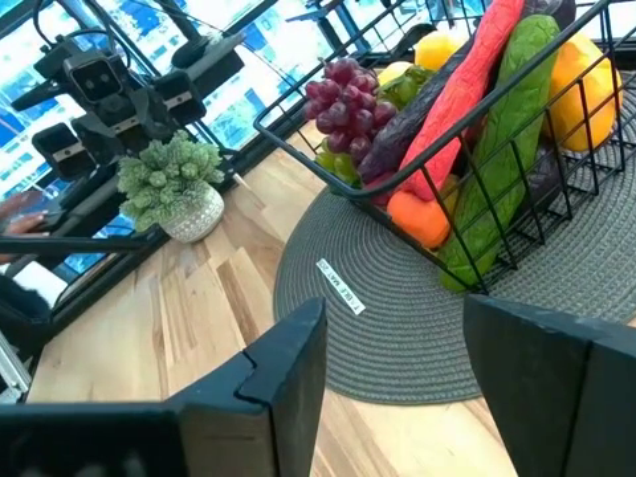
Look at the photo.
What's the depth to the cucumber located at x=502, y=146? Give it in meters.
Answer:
It's roughly 0.225 m from the lens.
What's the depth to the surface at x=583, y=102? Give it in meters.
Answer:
It's roughly 0.228 m from the lens.
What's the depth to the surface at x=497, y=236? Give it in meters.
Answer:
It's roughly 0.253 m from the lens.
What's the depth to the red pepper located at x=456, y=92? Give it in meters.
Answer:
It's roughly 0.237 m from the lens.
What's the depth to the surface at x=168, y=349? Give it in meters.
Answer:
It's roughly 0.479 m from the lens.
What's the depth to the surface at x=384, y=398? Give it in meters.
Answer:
It's roughly 0.270 m from the lens.
